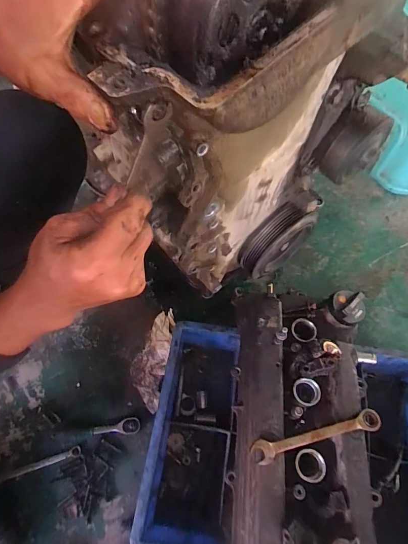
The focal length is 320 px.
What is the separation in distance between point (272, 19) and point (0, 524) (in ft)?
2.273

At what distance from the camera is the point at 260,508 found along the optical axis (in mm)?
353

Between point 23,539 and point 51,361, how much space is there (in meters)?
0.268

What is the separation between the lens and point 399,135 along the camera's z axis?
2.462ft

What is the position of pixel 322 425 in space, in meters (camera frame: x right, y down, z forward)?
(0.148, 0.192, 0.404)

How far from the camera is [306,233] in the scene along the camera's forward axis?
775mm

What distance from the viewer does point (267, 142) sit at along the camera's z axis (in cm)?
30.6

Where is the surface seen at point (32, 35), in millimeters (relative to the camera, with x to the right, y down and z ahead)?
(-98, -134, 182)

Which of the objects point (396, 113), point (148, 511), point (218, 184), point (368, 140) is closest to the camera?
point (218, 184)

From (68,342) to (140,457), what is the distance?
0.819ft

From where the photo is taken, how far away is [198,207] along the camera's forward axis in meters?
0.336

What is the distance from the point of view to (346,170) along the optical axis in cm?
40.7

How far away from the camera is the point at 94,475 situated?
20.20 inches

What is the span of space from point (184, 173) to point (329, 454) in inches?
14.85

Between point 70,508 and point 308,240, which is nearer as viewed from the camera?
point 70,508

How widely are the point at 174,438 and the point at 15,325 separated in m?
0.374

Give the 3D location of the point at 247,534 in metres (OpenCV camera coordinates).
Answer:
(0.050, 0.310, 0.373)

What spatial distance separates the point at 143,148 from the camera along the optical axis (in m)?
0.205

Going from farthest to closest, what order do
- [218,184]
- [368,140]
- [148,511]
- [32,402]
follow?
[32,402] > [148,511] > [368,140] > [218,184]

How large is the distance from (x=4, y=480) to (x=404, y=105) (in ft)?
3.457

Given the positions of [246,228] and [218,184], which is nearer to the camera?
[218,184]

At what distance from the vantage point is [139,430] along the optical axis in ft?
1.775

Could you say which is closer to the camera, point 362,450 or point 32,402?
point 362,450
